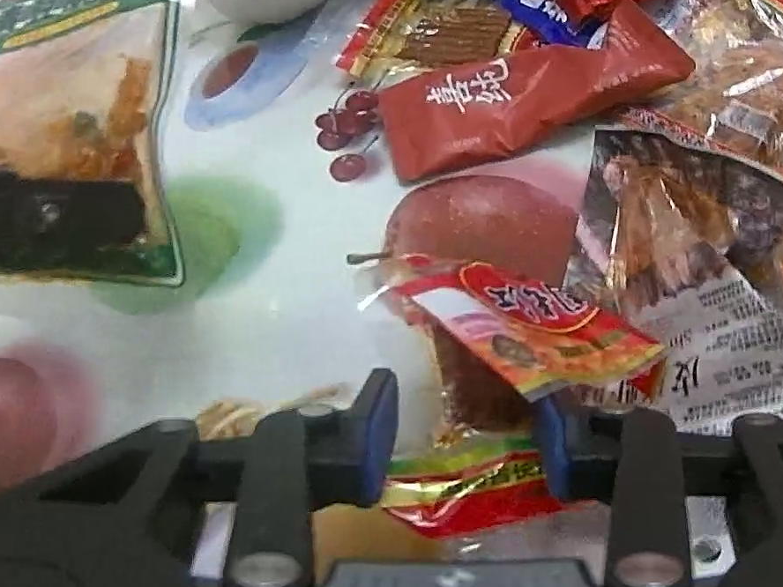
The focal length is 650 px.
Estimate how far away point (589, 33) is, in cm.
34.1
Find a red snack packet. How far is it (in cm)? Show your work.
Position in the image: (471, 112)
Edges: (387, 143), (672, 39)
Span in the image = √((672 − 387)² + (143 − 39)²) = 303 px
Actual span ≈ 14.6 cm
Distance = focal length × actual span ÷ span in the image = 650 × 14.6 ÷ 303 = 31.3 cm
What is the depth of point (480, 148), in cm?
29.1
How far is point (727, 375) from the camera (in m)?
0.174
